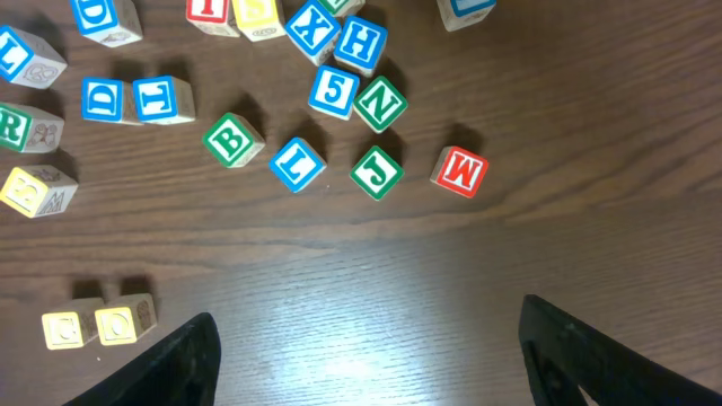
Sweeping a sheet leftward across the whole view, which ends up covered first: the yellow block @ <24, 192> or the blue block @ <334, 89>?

The blue block

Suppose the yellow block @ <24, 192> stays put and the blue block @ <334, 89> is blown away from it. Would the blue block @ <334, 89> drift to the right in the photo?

Yes

